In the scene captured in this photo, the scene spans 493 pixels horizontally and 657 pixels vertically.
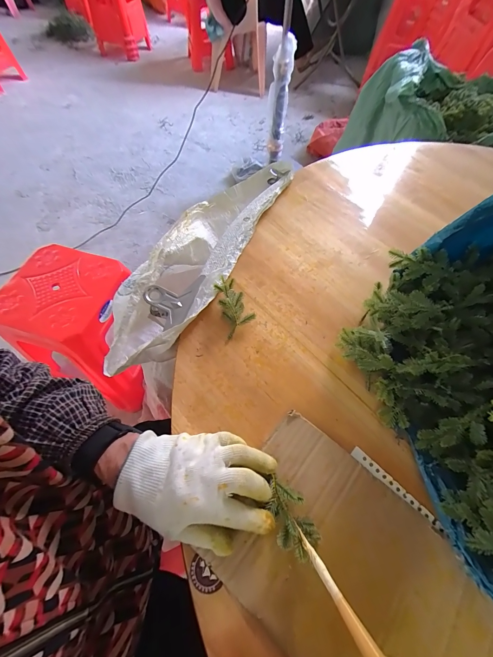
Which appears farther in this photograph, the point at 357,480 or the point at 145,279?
the point at 145,279

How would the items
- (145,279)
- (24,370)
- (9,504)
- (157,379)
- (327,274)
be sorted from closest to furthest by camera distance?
1. (9,504)
2. (24,370)
3. (145,279)
4. (327,274)
5. (157,379)

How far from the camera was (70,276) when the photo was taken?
764 mm

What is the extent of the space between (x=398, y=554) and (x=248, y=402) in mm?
204

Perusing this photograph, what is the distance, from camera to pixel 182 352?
1.182 ft

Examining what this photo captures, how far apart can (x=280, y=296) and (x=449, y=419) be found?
24.8cm

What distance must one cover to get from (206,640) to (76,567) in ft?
0.465

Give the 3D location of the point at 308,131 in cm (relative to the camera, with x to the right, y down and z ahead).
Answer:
(47.9, -152.2, 213.8)

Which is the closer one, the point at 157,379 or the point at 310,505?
the point at 310,505

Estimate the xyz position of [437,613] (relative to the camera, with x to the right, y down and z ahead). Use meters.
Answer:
(0.171, 0.256, 0.248)

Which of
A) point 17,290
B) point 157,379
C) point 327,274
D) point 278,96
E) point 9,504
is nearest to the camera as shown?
point 9,504

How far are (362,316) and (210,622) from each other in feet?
1.231

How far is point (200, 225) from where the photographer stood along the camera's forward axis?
525 mm

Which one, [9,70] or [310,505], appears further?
[9,70]

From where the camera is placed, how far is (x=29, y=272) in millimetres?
757

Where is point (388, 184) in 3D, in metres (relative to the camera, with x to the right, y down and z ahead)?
(0.335, -0.339, 0.652)

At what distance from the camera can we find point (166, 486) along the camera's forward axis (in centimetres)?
24.7

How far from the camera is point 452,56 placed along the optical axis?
1339 millimetres

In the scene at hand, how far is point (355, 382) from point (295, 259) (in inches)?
8.52

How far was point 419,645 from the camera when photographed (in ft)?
0.777

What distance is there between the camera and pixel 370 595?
0.248 metres

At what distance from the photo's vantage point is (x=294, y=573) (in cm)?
25.5

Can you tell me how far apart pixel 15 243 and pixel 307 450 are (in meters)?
1.657
